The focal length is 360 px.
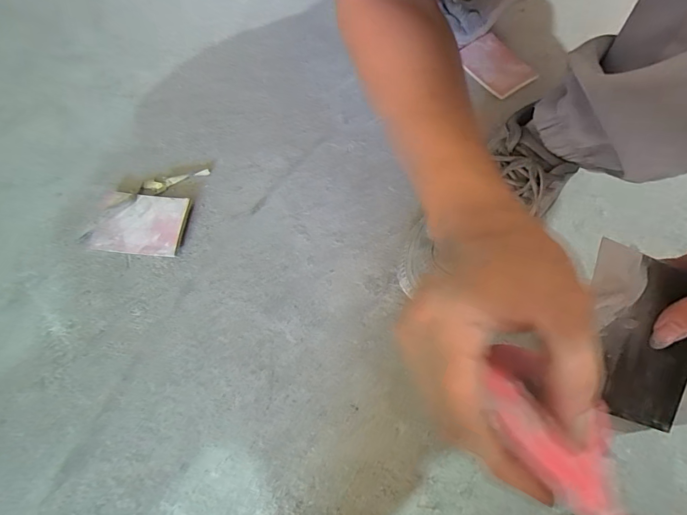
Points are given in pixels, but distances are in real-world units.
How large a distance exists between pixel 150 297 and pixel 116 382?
0.298ft

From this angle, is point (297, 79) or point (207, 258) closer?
point (207, 258)

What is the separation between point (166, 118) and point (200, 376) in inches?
13.29

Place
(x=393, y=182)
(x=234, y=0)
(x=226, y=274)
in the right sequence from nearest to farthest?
(x=226, y=274) → (x=393, y=182) → (x=234, y=0)

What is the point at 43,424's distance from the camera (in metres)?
0.348

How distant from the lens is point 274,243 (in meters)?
0.425

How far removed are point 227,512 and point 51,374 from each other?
22.4cm

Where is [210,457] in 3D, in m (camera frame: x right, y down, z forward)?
(-0.127, 0.191, 0.346)

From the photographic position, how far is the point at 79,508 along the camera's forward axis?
328 millimetres

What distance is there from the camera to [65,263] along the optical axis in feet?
1.318

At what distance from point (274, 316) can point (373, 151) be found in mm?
247

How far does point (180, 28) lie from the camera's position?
561 millimetres

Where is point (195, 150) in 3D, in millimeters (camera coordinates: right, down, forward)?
(-196, -141, 479)

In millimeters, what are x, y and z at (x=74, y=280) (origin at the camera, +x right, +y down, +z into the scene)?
(-296, 25, 397)

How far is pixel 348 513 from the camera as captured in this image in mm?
334

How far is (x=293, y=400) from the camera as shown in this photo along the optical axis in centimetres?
36.6

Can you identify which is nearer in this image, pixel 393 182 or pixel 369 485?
pixel 369 485

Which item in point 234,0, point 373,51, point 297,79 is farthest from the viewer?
point 234,0

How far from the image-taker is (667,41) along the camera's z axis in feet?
0.753

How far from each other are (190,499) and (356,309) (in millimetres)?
237

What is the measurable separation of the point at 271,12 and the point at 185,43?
0.143m

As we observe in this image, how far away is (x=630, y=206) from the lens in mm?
444
